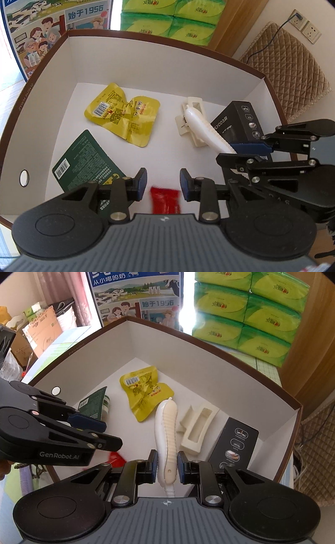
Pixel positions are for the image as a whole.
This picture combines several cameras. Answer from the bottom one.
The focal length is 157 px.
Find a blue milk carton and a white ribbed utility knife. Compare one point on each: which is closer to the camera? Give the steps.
Blue milk carton: pixel (136, 295), depth ≈ 28.1 cm
White ribbed utility knife: pixel (167, 427), depth ≈ 13.0 cm
Compare the depths: 13.0 < 28.1
Closer to the camera: white ribbed utility knife
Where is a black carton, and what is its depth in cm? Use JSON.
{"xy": [234, 441], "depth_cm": 16.0}
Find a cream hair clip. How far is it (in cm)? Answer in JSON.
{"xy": [198, 429], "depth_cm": 23.0}
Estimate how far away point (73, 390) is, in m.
0.27
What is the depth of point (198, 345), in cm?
20.5
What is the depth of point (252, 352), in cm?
33.5
